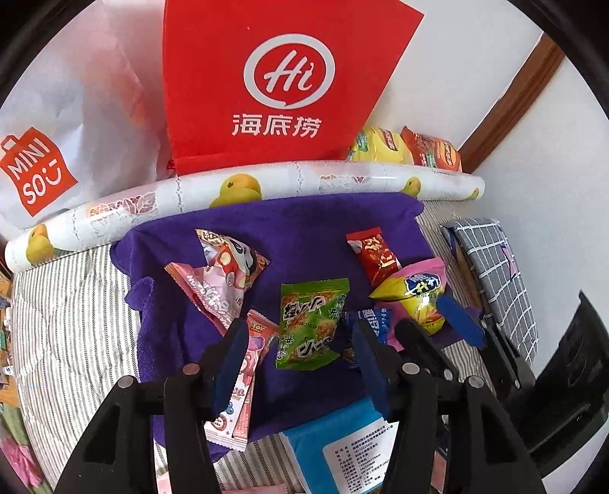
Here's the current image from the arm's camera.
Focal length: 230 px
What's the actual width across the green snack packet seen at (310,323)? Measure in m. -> Something like 0.049m.
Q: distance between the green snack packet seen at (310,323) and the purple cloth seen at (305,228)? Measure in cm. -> Around 12.4cm, point to point.
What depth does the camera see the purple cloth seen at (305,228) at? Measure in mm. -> Roughly 265mm.
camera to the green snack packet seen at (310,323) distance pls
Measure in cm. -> Its depth is about 17.6cm.
